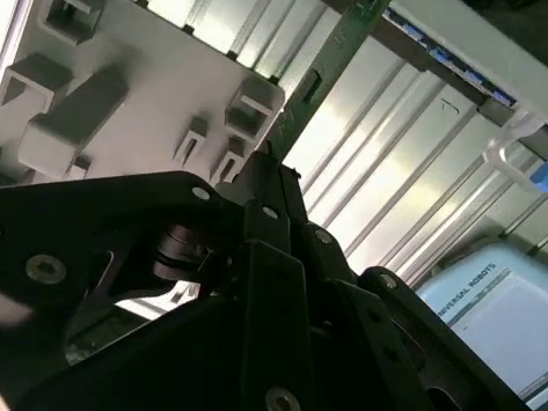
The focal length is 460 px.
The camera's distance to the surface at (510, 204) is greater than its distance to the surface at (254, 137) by 9.3 cm.
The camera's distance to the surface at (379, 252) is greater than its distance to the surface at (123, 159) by 7.5 cm.
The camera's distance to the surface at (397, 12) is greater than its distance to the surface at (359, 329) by 11.4 cm.
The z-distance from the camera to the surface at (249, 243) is 10.2 cm.
